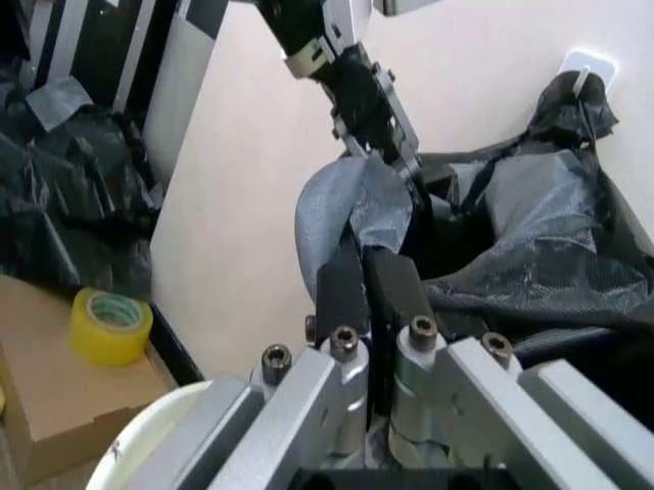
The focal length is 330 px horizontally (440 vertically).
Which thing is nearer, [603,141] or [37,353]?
[603,141]

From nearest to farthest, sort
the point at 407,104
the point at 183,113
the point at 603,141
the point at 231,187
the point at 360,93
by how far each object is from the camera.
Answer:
the point at 360,93 → the point at 603,141 → the point at 407,104 → the point at 231,187 → the point at 183,113

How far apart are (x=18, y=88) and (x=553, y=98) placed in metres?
0.979

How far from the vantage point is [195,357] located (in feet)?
2.159

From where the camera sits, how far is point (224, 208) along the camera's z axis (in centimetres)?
64.1

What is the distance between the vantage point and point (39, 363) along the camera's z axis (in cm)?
47.7

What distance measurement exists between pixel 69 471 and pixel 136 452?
1.141 ft

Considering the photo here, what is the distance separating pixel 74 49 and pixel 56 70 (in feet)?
0.200

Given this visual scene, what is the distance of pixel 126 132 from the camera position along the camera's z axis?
2.877 feet

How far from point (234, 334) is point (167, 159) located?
63.6cm

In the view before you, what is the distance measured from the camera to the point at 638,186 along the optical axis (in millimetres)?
341

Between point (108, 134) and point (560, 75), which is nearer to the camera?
point (560, 75)

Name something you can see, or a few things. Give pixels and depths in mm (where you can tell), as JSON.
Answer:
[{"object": "yellow tape roll", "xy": [110, 325]}, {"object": "cardboard box", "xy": [51, 384], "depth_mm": 465}]

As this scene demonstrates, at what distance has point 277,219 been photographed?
1.886 ft

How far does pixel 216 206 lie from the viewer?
2.142ft

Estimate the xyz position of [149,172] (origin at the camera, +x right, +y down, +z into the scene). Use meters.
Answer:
(-0.468, -0.151, 0.899)

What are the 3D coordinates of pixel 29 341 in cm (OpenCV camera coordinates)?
(-43.9, 10.7, 49.4)

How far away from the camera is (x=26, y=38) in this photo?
0.767 meters
